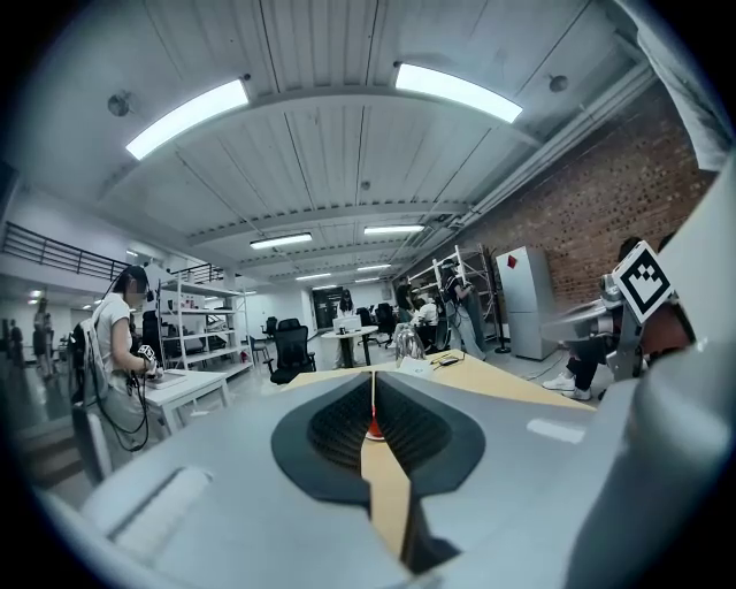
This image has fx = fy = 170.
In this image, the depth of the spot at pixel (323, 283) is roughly 5.04 m.
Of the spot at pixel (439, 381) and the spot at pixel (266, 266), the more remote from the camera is the spot at pixel (266, 266).
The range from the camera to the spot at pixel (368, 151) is 1.70 m.
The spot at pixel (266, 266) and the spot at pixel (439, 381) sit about 4.86 m from each other.
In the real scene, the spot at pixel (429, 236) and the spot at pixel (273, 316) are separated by 4.71 m, point to point.
